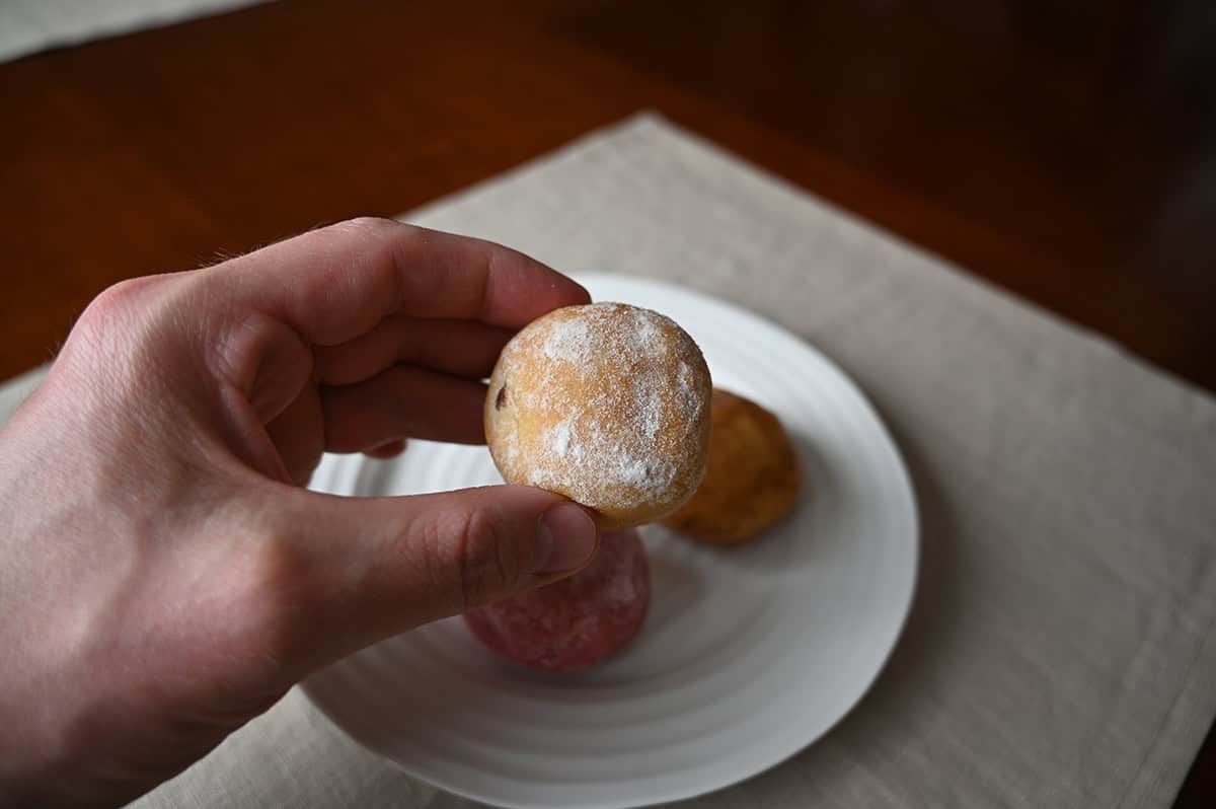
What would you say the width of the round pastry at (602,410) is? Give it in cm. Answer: 4.3 centimeters.
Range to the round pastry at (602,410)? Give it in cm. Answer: 20.9 centimeters.
